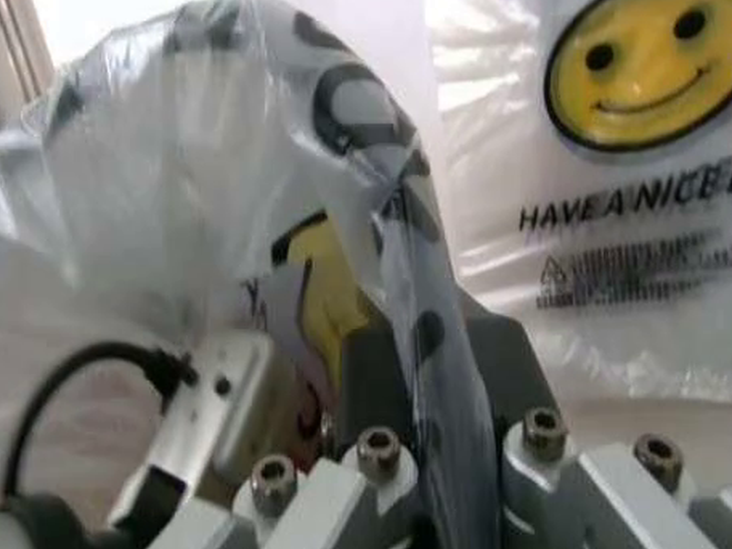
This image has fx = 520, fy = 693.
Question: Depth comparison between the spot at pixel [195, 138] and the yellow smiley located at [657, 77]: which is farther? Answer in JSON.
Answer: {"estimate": "yellow smiley located at [657, 77]"}

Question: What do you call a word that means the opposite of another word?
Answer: It is called an antonym.

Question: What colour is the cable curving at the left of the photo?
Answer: The cable is black.

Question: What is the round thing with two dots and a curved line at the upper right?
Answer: A printed smiley face

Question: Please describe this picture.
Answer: A gripper is holding part of a thin, see-through plastic bag, with more printed plastic in the background.

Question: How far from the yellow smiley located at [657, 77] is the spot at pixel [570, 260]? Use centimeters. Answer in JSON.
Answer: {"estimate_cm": 11.1}

